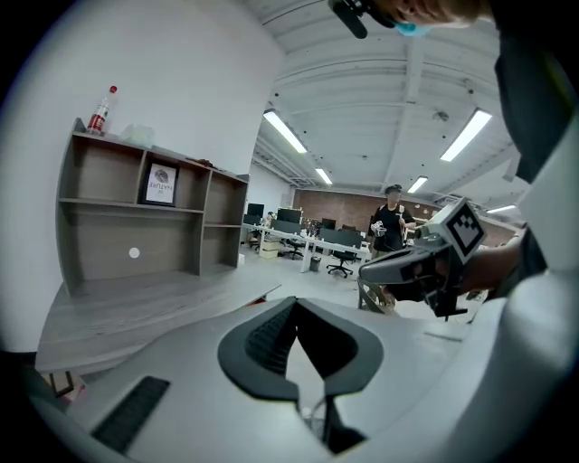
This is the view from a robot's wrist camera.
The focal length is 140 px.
Depth estimate for pixel (332,142), please. Measure in cm.
276 centimeters.
Which sits closer to the camera, pixel (282,126) or pixel (258,253), in this frame?
Pixel (282,126).
I'd like the distance from the camera to pixel (333,153). Measure in cm.
322 centimeters.
I'd like the distance from the camera to pixel (263,188). Measure in cm.
458 centimeters.
